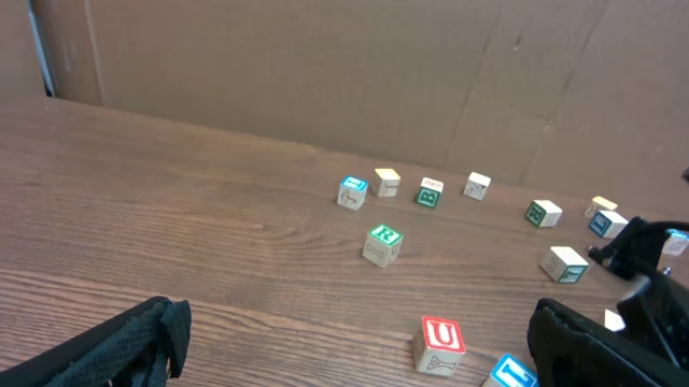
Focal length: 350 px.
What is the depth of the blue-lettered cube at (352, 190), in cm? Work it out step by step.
Actual size ≈ 3.9 cm
Edges: (347, 206), (357, 178)
Apparent size = √((357 - 347)² + (206 - 178)²) = 30 px
Distance = focal length × actual size / apparent size = 350 × 3.9 / 30 = 45.5 cm
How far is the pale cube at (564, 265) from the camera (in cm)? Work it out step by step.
Actual size ≈ 4.4 cm
Edges: (549, 250), (578, 279)
Apparent size = √((578 - 549)² + (279 - 250)²) = 41 px
Distance = focal length × actual size / apparent size = 350 × 4.4 / 41 = 37.6 cm
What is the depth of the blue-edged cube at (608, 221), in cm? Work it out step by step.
Actual size ≈ 4.3 cm
Edges: (598, 235), (616, 212)
Apparent size = √((616 - 598)² + (235 - 212)²) = 29 px
Distance = focal length × actual size / apparent size = 350 × 4.3 / 29 = 51.9 cm
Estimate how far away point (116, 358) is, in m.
0.072
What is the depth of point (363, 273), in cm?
36.1
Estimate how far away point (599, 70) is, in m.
0.523
